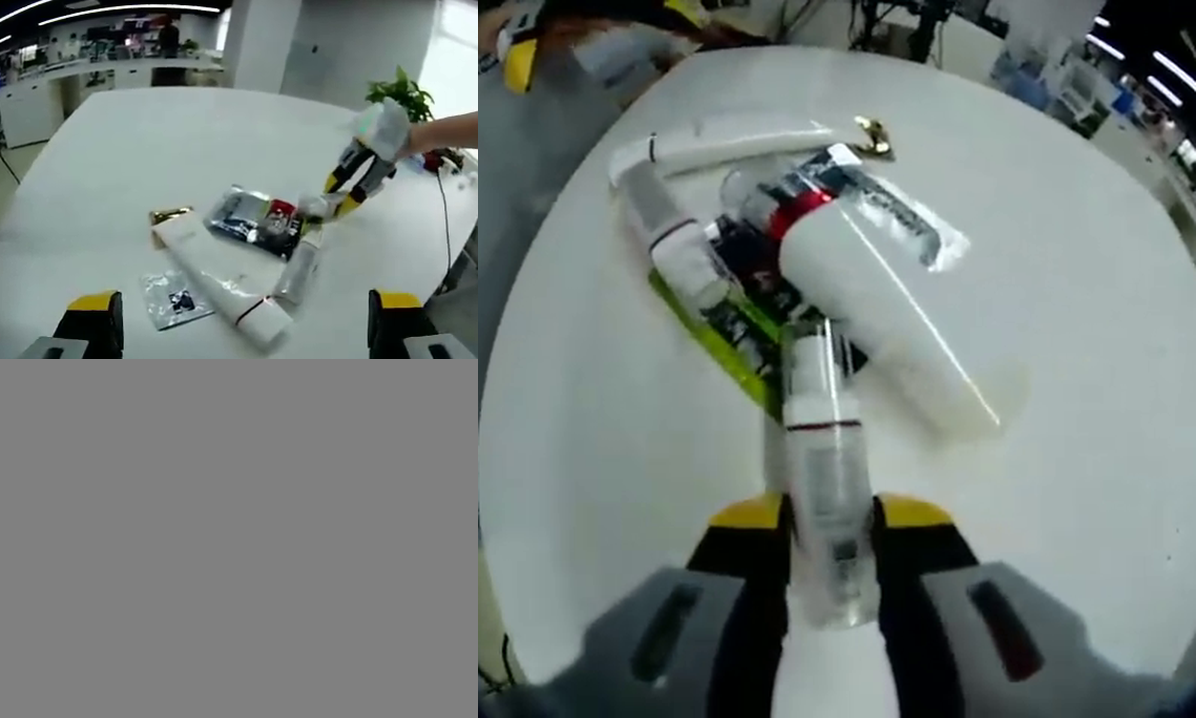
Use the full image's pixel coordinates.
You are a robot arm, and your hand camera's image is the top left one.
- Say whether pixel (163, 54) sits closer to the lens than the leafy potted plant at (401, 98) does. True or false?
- false
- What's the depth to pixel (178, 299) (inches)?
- 7.6 in
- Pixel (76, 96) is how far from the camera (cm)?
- 232.9 cm
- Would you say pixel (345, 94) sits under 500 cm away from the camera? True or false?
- true
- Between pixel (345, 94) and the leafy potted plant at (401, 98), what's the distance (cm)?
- 193.5 cm
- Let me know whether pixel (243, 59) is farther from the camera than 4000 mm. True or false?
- false
